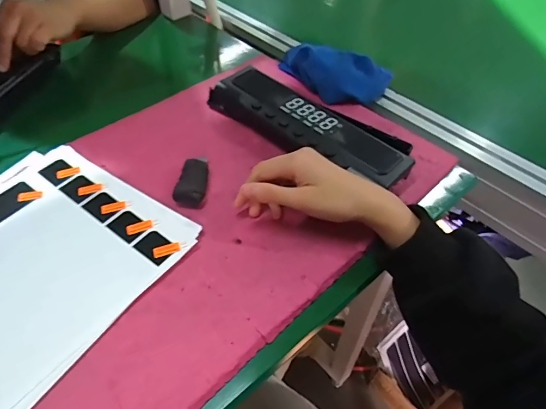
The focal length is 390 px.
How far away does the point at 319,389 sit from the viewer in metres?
0.99

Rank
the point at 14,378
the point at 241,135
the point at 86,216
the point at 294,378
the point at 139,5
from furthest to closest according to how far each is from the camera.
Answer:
the point at 294,378
the point at 139,5
the point at 241,135
the point at 86,216
the point at 14,378

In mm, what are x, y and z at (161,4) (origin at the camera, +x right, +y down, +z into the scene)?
(-193, -348, 684)

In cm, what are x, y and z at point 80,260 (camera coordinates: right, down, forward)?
(-17.1, 5.0, 34.9)

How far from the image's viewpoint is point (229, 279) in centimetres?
34.3

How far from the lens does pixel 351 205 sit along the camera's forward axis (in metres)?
0.33

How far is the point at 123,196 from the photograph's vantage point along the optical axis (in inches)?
15.47

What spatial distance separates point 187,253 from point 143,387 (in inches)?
4.46

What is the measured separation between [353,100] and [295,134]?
113 mm

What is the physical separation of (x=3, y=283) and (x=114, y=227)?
0.326 ft

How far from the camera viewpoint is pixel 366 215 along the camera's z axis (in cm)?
33.3

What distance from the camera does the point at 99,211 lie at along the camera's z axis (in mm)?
381

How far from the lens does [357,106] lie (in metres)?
0.50

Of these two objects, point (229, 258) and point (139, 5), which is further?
point (139, 5)

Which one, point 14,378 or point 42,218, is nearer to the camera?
point 14,378

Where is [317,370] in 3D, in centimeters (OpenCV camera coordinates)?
(11.4, 42.4, 100.8)

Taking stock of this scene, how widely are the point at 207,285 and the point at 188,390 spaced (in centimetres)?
8.5

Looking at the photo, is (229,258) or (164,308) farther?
(229,258)

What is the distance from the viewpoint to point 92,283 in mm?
334

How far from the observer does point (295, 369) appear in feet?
3.33

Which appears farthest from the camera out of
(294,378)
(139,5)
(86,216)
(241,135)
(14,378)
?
(294,378)

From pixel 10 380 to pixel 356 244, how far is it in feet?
0.97

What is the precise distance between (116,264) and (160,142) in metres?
0.17
